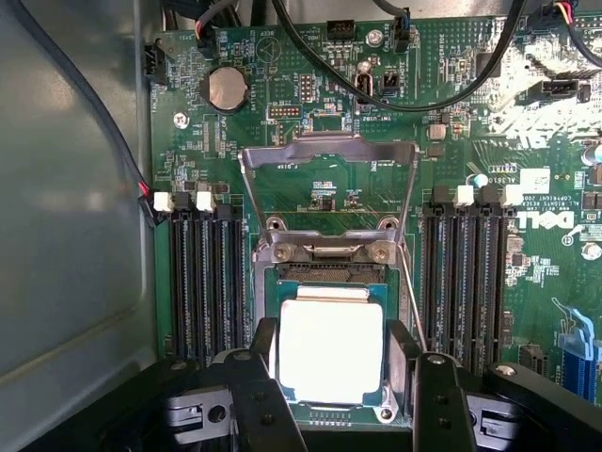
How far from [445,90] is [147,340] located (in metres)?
0.192

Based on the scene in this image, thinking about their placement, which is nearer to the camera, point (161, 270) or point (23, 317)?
point (23, 317)

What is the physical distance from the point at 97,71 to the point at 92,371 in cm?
12.2

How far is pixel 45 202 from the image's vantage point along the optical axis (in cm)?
12.3

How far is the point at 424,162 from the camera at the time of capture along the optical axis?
17.6 cm

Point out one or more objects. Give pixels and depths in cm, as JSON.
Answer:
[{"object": "board", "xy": [310, 94], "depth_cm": 17.9}, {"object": "socket", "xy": [329, 273], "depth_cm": 17.9}, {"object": "cpu", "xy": [331, 351], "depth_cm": 14.1}]

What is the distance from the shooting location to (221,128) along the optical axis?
0.605 ft

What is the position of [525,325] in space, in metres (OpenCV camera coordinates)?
(0.109, 0.046, 0.178)

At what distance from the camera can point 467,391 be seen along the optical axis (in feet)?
0.317

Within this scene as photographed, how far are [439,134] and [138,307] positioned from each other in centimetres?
16.8

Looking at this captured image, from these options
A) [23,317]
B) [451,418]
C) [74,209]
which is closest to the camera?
[451,418]

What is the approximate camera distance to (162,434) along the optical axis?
92mm

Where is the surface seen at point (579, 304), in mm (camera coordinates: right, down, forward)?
(133, 35, 174)

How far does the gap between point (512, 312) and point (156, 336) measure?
7.16 inches

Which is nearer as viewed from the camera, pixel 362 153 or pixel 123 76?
pixel 362 153

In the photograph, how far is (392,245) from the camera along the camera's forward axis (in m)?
0.175

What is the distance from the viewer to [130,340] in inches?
6.91

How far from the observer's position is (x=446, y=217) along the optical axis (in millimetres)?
172
